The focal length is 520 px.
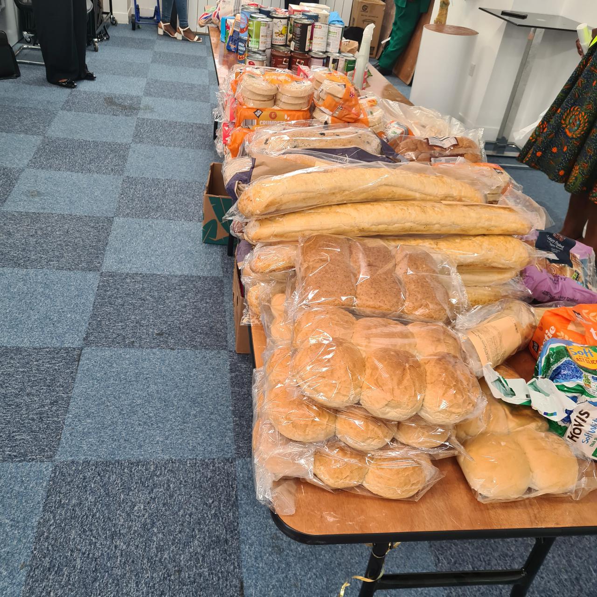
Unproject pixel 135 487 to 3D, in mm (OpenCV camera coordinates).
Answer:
(-451, 521, 1437)

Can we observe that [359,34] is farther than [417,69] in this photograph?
Yes

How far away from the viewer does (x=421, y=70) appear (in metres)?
3.91

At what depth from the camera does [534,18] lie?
3.55 metres

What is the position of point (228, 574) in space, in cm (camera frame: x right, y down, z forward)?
(-17, 68, 128)

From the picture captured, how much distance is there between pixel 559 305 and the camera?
46.3 inches

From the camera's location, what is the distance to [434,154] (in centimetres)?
168

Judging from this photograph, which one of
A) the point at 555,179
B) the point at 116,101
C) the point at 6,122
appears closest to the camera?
the point at 555,179

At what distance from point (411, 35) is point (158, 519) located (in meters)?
5.71

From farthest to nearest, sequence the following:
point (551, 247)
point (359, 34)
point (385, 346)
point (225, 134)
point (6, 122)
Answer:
point (359, 34)
point (6, 122)
point (225, 134)
point (551, 247)
point (385, 346)

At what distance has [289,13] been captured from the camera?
2760mm

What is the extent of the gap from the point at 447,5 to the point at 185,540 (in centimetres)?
446

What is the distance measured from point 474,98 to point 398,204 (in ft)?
12.7

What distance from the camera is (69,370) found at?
5.79 feet

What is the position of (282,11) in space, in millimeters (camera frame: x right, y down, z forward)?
(-85, -1507, 2740)

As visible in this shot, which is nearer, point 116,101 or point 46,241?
point 46,241

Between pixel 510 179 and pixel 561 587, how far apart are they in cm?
110

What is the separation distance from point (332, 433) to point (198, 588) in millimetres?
742

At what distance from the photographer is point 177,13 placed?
242 inches

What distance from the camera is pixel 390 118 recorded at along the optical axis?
2111mm

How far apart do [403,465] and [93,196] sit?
2.54m

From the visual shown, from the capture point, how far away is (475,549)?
1.39 m

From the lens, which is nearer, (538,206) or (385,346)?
(385,346)
